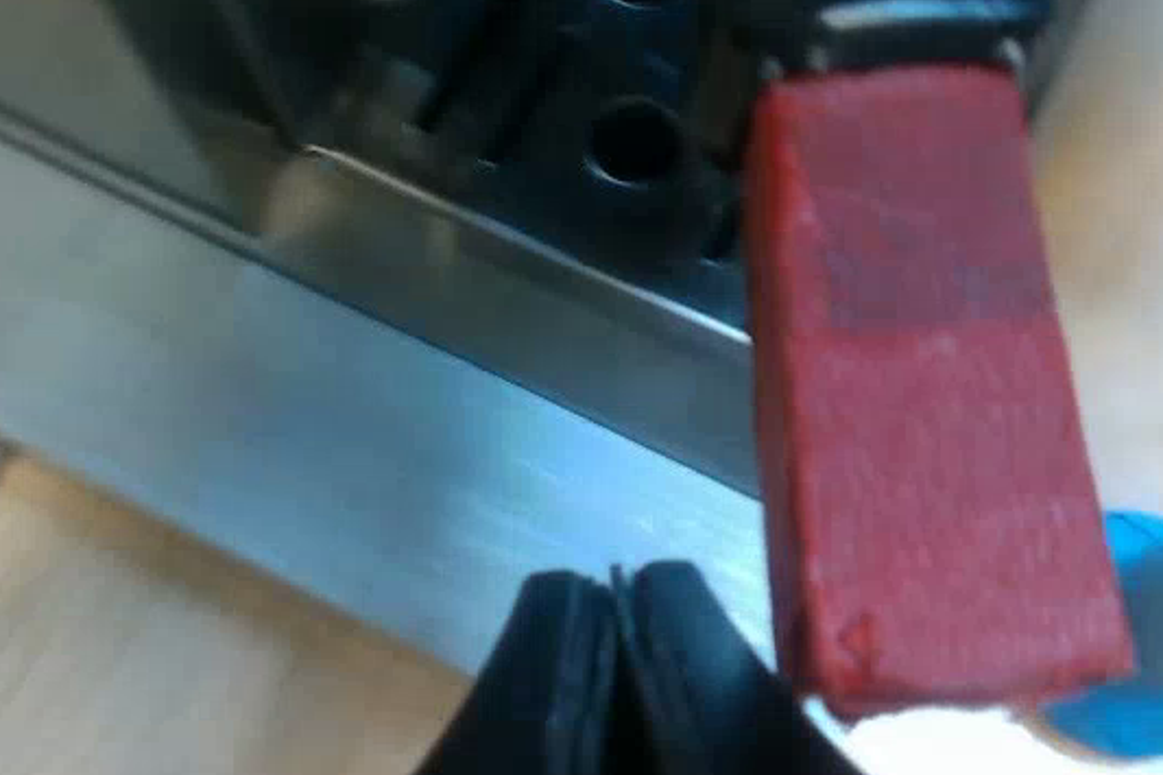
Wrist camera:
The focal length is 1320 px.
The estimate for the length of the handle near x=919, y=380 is 2 in.
